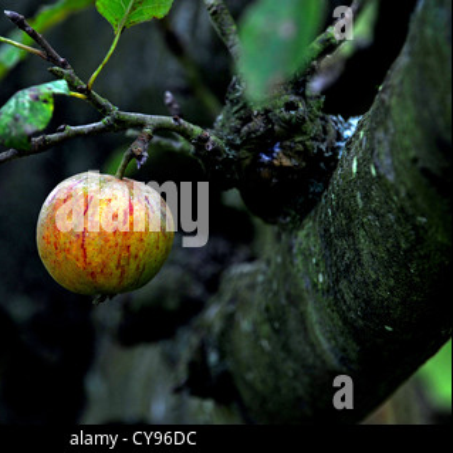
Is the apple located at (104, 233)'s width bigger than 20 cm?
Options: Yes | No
No
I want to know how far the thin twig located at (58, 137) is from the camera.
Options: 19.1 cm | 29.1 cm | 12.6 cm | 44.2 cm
44.2 cm
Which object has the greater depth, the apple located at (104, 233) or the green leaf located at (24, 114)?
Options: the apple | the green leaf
the apple
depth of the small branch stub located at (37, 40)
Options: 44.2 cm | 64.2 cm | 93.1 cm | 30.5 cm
44.2 cm
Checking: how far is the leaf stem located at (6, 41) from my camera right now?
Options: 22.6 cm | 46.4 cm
46.4 cm
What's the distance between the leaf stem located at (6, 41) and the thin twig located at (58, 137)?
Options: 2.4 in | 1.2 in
2.4 in
